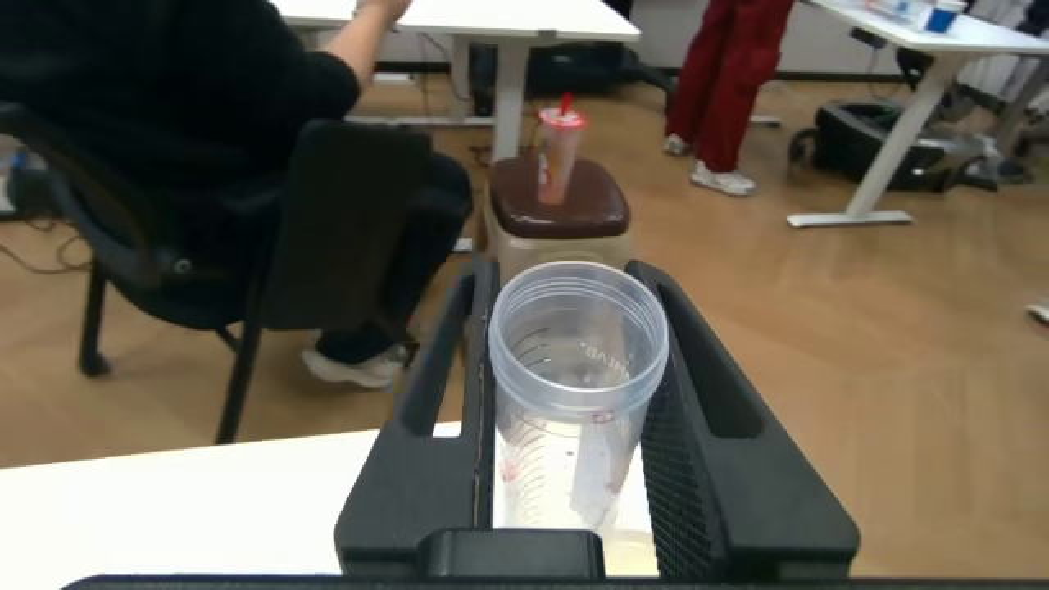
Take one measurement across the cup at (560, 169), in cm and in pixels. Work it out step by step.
True span: about 18.2 cm
Edges: (559, 204), (562, 112)
Apparent span = sqrt((562 - 559)^2 + (204 - 112)^2) = 92 px
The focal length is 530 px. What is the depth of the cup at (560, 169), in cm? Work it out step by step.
Distance = focal length * true span / apparent span = 530 * 18.2 / 92 = 104.8 cm
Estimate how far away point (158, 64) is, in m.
0.56
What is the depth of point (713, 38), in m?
2.09
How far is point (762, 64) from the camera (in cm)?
193.6
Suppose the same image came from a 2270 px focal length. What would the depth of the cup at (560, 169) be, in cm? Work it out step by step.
Distance = focal length * true span / apparent span = 2270 * 18.2 / 92 = 449.1 cm
